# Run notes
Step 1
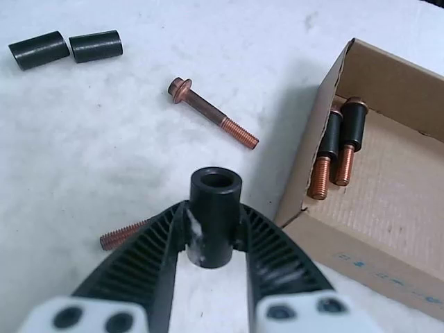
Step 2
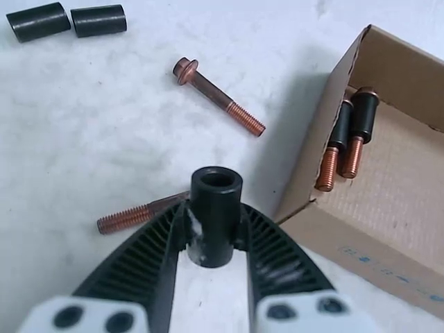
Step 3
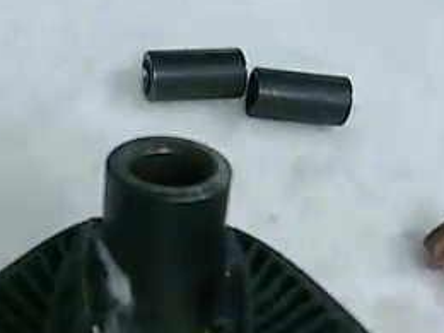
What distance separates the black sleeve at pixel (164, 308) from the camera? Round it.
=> 12 cm
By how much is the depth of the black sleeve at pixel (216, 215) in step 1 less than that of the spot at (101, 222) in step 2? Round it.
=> 5 cm
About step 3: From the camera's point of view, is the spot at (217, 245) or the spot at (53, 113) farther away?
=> The spot at (53, 113)
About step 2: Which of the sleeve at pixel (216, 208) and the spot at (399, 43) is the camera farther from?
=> The spot at (399, 43)
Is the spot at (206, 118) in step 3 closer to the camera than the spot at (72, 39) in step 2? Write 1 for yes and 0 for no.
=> 0
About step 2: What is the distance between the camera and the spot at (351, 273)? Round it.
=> 19 cm
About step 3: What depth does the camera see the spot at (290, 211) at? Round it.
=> 26 cm
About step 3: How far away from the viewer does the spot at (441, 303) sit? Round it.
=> 25 cm
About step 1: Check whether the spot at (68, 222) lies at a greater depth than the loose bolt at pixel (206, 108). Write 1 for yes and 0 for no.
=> 0
